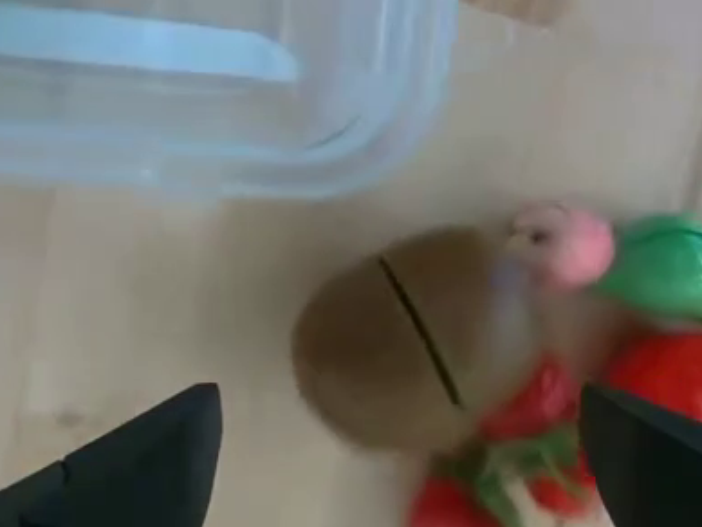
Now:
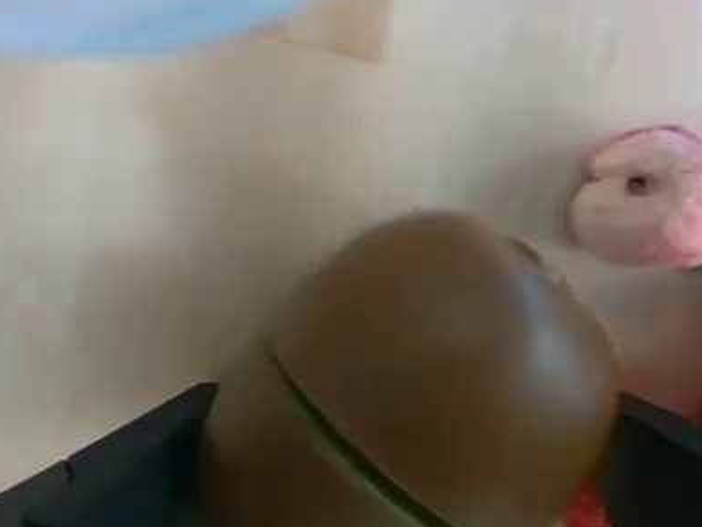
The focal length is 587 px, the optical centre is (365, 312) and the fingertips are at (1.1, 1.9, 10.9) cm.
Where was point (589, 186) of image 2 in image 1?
[513, 237]
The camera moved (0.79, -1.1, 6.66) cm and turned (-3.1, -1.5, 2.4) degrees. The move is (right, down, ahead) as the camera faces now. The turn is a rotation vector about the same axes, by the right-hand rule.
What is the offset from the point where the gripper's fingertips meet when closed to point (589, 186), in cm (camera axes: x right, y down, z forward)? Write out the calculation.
Same point in image 1: (513, 237)
Lens distortion: small
Corrected for the turn = (513, 237) rotated by (3.1, 1.5, -2.4) degrees = (527, 197)
Shift in x = 527 - 589 = -62 px
Pixels from centre = 527 - 365 = 162 px
Depth = (focal length × move right - pixels from centre × move ahead) / shift = (587 × 0.79 - 162 × 6.66) / (-62) = (463.73 - 1078.92) / (-62) = -615.19 / (-62) = 9.9 cm
Right of the camera = (x - centre x) × depth / focal length = (589 - 365) × 9.9 / 587 = 3.8 cm
Down from the camera = (y - centre y) × depth / focal length = (186 - 312) × 9.9 / 587 = -2.1 cm
From the fingertips = (right, down, depth) - fingertips = (3.8, -2.1, 9.9) - (1.1, 1.9, 10.9) = (2.7, -4.0, -1.0) cm
If I closed now, would that point be between the fingertips? no
